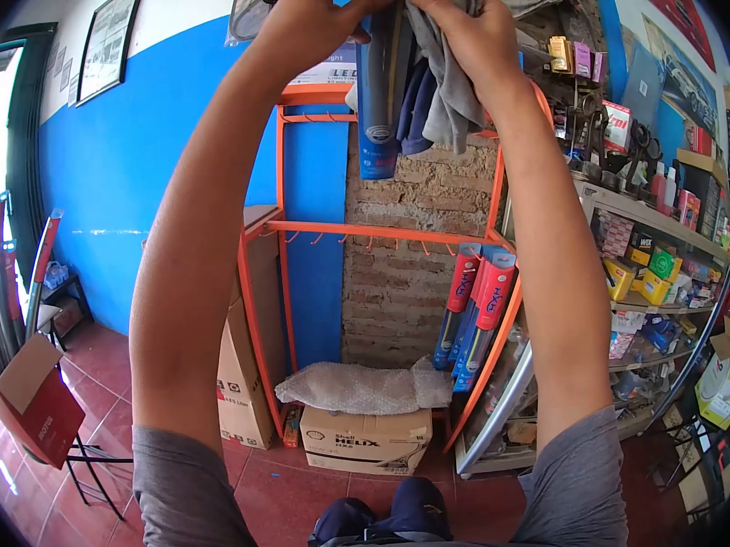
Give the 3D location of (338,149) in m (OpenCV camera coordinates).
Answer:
(-0.078, -0.368, 0.777)

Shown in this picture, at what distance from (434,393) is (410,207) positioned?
0.60 meters

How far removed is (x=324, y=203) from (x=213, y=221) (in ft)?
2.37

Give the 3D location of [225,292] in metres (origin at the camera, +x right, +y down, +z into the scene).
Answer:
(-0.105, 0.014, 0.193)

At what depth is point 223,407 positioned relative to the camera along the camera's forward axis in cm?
82.6

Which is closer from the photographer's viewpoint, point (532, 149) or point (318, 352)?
point (532, 149)

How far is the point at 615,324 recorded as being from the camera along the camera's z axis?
1.927 ft

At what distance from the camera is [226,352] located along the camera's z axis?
672 mm

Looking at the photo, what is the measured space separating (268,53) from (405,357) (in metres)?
1.15

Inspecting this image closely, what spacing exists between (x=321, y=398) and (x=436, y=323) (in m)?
0.52

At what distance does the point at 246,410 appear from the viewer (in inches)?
32.20

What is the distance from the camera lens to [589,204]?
0.38 m

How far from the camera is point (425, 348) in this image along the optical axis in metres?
1.10

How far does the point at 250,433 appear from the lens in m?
0.90

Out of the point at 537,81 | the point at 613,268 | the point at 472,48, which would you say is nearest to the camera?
the point at 472,48

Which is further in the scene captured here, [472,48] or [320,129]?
[320,129]

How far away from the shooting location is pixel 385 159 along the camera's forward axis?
0.45 metres

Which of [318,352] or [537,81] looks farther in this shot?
[318,352]

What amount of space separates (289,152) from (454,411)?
3.962 ft

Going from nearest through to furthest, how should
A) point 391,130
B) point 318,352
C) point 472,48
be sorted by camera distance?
point 472,48 < point 391,130 < point 318,352

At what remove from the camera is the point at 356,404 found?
769mm

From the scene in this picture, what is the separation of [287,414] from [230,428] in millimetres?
261

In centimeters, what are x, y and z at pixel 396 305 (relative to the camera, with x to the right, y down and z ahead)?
(11.7, 11.7, 102.3)
